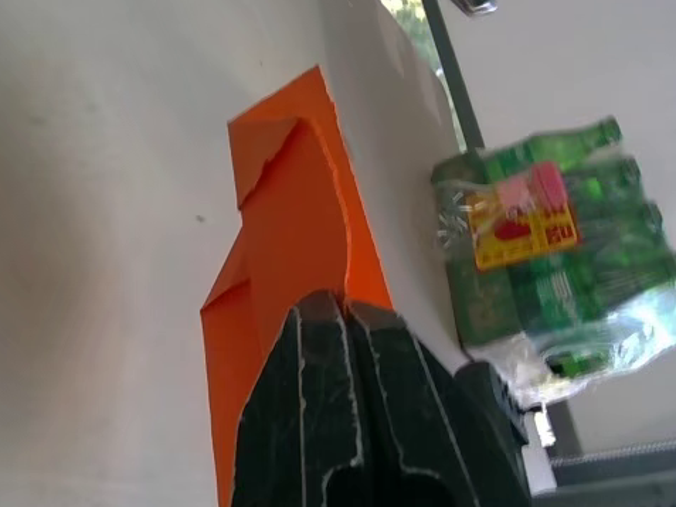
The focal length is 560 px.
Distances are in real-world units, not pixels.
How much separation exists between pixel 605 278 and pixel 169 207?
39.7 cm

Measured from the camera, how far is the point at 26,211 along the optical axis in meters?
0.17

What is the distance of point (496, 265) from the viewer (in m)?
0.53

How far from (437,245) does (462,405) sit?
494mm

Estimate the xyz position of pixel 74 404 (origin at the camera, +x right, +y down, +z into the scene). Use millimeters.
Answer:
(-81, 47, 167)

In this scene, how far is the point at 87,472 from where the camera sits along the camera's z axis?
0.16 meters

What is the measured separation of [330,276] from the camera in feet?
0.34

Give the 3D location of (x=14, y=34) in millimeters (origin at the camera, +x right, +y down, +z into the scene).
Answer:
(-119, -81, 195)

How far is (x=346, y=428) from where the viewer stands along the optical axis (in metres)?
0.06

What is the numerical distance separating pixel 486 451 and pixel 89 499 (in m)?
0.14

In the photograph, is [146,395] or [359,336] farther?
[146,395]

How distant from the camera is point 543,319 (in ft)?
1.62

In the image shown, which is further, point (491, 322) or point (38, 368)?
point (491, 322)

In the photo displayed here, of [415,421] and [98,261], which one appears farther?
[98,261]

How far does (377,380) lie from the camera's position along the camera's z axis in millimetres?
69

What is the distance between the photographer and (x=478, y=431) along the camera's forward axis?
6.5 cm

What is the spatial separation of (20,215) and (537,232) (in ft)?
1.49

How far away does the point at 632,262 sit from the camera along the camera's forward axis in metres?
0.49

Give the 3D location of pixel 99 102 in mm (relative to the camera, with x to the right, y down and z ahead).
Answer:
(-99, -63, 224)

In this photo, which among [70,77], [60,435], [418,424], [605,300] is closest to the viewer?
[418,424]

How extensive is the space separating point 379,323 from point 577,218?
0.49m

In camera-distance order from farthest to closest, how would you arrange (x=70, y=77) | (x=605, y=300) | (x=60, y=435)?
(x=605, y=300)
(x=70, y=77)
(x=60, y=435)

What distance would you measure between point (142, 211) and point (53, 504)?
0.11 m
